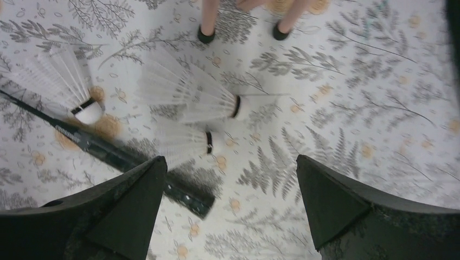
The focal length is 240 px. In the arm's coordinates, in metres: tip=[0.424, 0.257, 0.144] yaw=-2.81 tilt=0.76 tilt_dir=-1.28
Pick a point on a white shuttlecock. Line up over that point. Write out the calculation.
White shuttlecock: pixel (48, 74)
Spot straight below the gripper: (228, 134)
Offset right in the image: about -0.169 m
Offset up in the image: about 0.066 m
Image right, in the arm's axes = (cos(yaw), sin(yaw)) = (cos(-2.81), sin(-2.81)) = (-0.946, -0.326)
Image up, in the arm's axes = (-sin(yaw), cos(yaw)) = (0.326, -0.946)
Move = offset right * image right + offset up * image up = -0.169 * (-0.946, -0.326) + 0.066 * (0.326, -0.946) = (0.181, -0.007) m
New position = tip + move = (0.424, 0.257) + (0.181, -0.007) = (0.605, 0.250) m
Length of the move = sqrt(0.181^2 + (-0.007)^2) = 0.181 m
Lined up before moving (within 0.02 m)? 0.181 >= 0.02, so no
